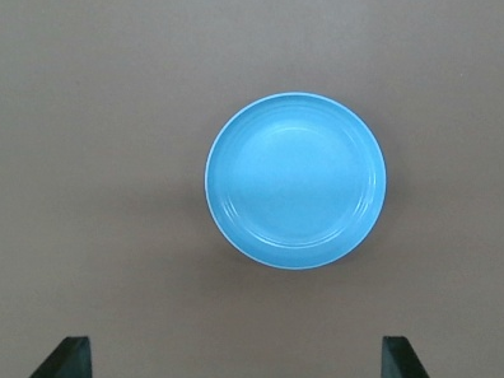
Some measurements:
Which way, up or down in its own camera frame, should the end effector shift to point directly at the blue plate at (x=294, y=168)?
up
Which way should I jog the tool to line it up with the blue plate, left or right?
right
